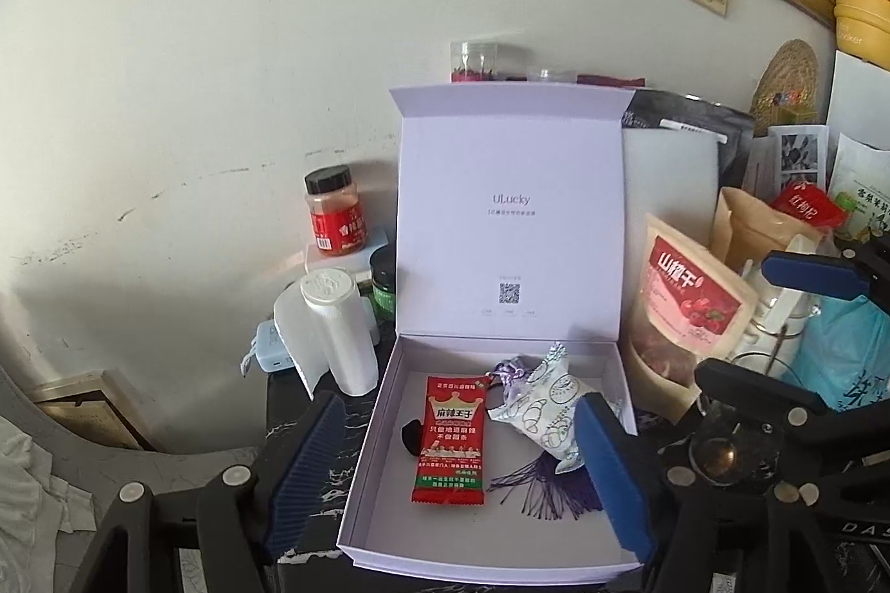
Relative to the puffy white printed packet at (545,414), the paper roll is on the left in the image.
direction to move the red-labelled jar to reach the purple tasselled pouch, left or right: right
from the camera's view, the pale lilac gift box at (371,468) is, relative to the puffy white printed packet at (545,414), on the left.
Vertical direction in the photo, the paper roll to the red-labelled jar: up.
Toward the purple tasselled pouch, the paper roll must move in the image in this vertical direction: down.
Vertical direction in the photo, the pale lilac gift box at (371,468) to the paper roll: up.
